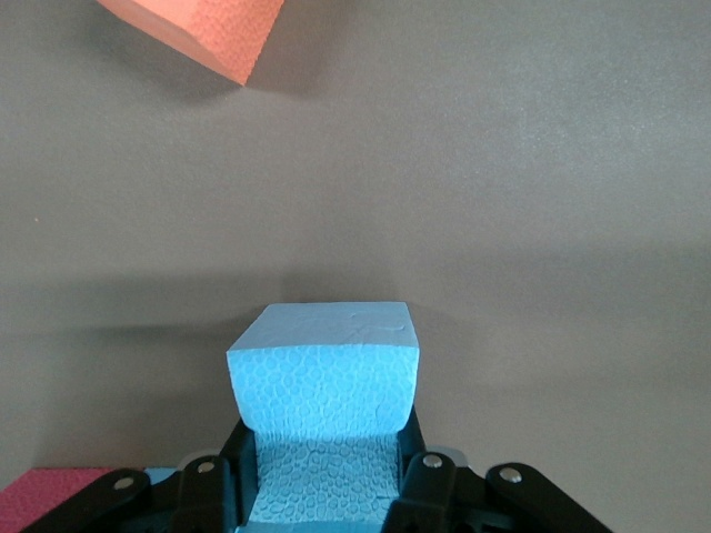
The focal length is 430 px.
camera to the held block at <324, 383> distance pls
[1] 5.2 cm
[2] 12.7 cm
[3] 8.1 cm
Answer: [2] 12.7 cm
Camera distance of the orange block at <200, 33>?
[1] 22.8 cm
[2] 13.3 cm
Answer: [2] 13.3 cm
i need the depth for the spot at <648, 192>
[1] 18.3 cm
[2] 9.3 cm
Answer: [1] 18.3 cm
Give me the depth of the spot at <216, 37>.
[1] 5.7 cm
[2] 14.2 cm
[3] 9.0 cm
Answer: [2] 14.2 cm
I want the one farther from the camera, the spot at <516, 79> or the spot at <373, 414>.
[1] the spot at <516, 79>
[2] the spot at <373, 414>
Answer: [1] the spot at <516, 79>
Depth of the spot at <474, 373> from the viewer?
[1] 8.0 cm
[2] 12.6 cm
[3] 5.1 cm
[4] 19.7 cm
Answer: [4] 19.7 cm
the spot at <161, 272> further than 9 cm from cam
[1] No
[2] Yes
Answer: [2] Yes
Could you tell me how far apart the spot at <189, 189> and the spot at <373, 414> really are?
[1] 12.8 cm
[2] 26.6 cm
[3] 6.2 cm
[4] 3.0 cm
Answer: [1] 12.8 cm
